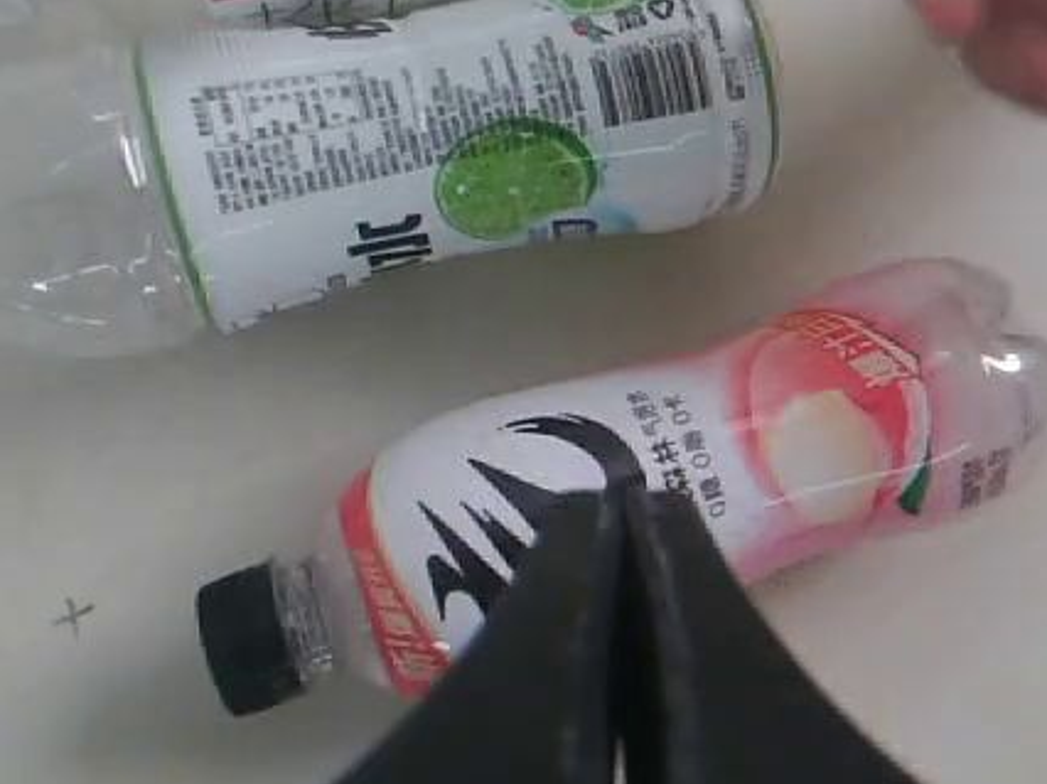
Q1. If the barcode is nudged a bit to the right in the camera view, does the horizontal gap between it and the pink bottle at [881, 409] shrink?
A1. yes

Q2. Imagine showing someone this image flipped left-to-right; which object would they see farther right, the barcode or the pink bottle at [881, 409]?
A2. the barcode

